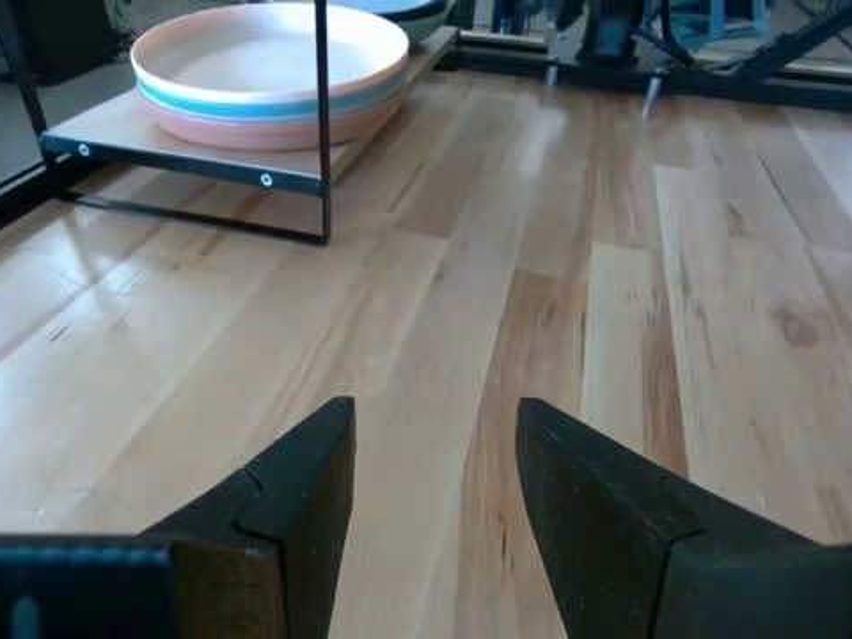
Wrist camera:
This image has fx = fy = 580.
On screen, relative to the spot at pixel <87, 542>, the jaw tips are higher.
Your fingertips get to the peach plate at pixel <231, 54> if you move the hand 13 cm left, 10 cm up and 39 cm forward.
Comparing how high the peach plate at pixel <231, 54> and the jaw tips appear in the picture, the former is higher.
